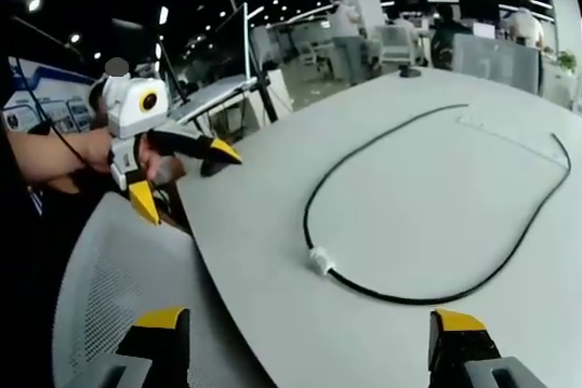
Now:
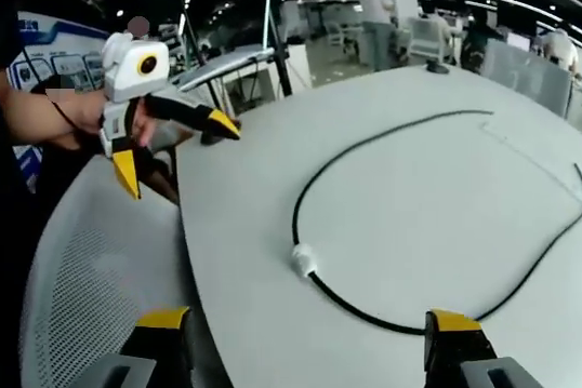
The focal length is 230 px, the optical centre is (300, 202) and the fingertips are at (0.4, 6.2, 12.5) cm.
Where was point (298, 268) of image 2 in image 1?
[317, 268]
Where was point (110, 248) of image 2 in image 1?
[133, 282]
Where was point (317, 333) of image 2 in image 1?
[344, 320]
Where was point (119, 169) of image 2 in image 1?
[137, 198]
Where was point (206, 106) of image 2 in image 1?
[206, 136]
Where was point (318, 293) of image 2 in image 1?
[338, 286]
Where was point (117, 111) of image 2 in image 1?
[125, 147]
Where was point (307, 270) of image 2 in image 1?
[326, 268]
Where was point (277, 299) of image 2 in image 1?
[302, 298]
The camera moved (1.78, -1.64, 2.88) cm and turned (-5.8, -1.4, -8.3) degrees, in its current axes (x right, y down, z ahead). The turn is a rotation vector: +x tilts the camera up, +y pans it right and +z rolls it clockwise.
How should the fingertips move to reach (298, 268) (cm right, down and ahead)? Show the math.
In image 1: (317, 268)
Lens distortion: small
Corrected for the turn = (317, 268) rotated by (5.8, 1.4, 8.3) degrees = (314, 246)
Parallax in y = 246 - 268 = -22 px
Pixels from centre = 246 - 202 = 44 px
Depth = (focal length × move down - pixels from centre × move ahead) / parallax = (230 × (-1.64) - 44 × 2.88) / (-22) = (-377.2 - 126.72) / (-22) = -503.92 / (-22) = 22.9 cm
Right of the camera = (x - centre x) × depth / focal length = (298 - 300) × 22.9 / 230 = -0.2 cm
Down from the camera = (y - centre y) × depth / focal length = (268 - 202) × 22.9 / 230 = 6.6 cm
From the fingertips = (right, down, depth) - fingertips = (-0.2, 6.6, 22.9) - (0.4, 6.2, 12.5) = (-0.6, 0.4, 10.4) cm
Between the fingers? no
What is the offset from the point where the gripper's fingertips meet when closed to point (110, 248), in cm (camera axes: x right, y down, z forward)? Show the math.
In image 1: (133, 282)
Lens distortion: too large to triangulate
Depth ≈ 19.9 cm
Right of the camera ≈ -22.5 cm
Down from the camera ≈ 5.4 cm
From the fingertips = (right, down, depth) - fingertips = (-22.5, 5.4, 19.9) - (0.4, 6.2, 12.5) = (-22.9, -0.8, 7.4) cm
Between the fingers? no
